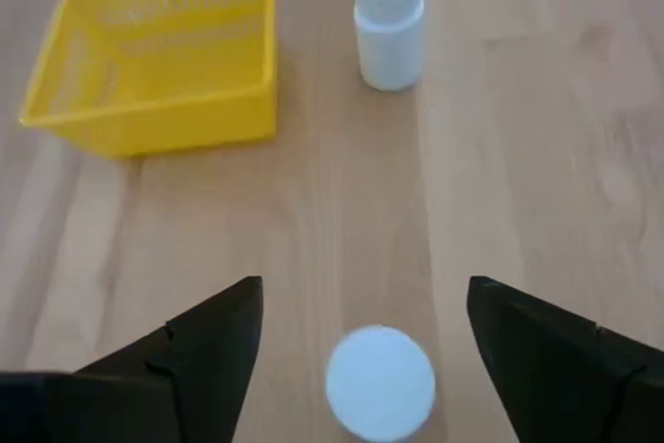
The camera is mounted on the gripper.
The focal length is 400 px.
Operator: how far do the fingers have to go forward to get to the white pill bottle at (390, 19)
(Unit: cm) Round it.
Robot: 14
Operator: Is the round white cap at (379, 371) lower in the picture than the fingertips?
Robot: Yes.
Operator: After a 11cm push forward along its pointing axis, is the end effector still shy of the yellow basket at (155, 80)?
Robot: Yes.
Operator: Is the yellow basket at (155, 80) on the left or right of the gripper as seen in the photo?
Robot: left
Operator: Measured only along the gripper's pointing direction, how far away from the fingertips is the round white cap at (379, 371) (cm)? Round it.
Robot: 1
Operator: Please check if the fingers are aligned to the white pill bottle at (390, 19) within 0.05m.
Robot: No.
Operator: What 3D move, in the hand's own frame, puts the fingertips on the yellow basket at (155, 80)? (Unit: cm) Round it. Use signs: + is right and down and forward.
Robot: -14, -5, 23
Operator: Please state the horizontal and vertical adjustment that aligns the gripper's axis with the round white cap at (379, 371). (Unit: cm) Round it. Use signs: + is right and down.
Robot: 1, 4
